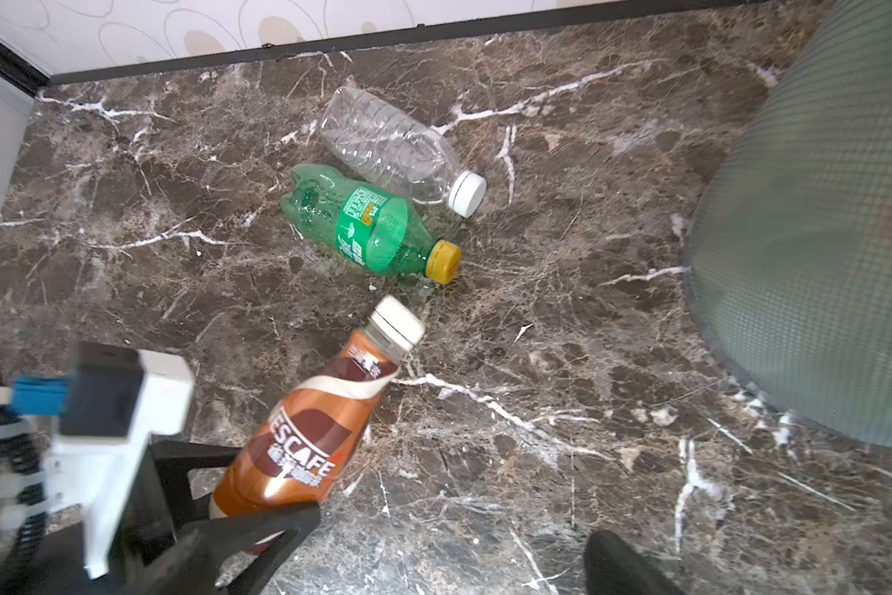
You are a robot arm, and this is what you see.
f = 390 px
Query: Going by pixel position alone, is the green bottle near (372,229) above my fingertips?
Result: yes
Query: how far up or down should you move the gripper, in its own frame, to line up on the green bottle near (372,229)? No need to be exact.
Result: up: 2cm
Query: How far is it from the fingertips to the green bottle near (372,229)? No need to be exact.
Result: 24cm
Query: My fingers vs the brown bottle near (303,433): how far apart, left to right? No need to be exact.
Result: left: 5cm
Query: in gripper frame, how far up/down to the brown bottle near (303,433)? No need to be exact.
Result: down: 6cm
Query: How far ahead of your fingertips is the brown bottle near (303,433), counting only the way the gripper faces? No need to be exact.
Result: 11cm
